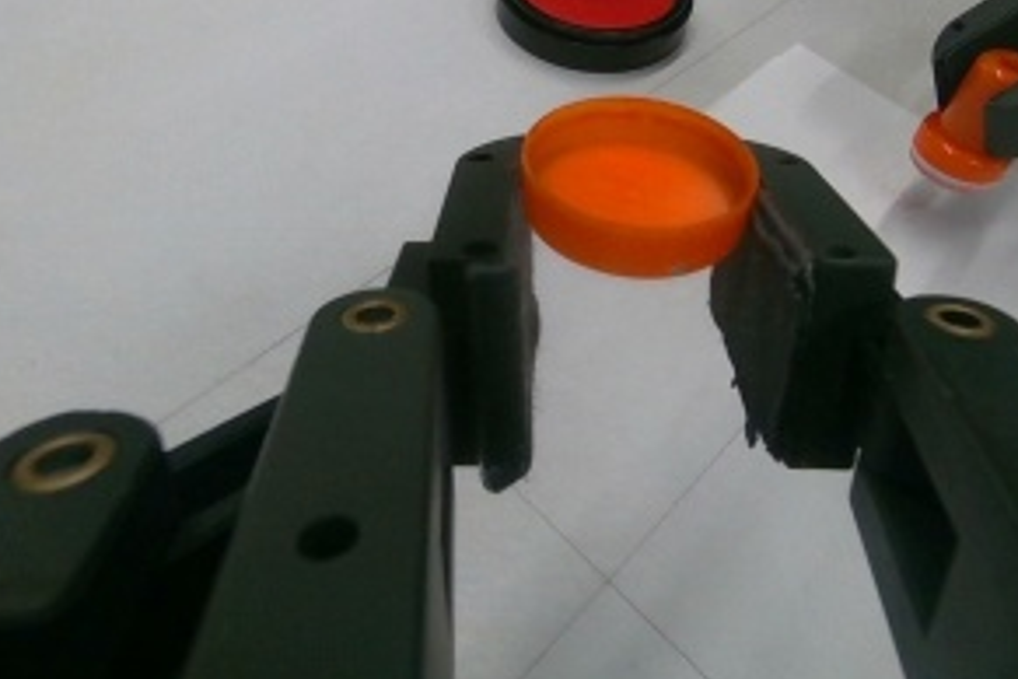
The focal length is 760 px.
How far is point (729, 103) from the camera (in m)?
0.252
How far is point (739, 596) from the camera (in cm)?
15.7
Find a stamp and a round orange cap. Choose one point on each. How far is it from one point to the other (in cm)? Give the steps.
Stamp: at (967, 120), depth ≈ 19.9 cm
Round orange cap: at (638, 190), depth ≈ 10.7 cm
Difference in the image plane ≈ 9.9 cm
Depth difference = 19.9 − 10.7 = 9.2 cm
Straight-line distance = √(difference in the image plane² + depth difference²) = √(9.9² + 9.2²) = 13.5 cm
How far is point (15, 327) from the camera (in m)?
0.175
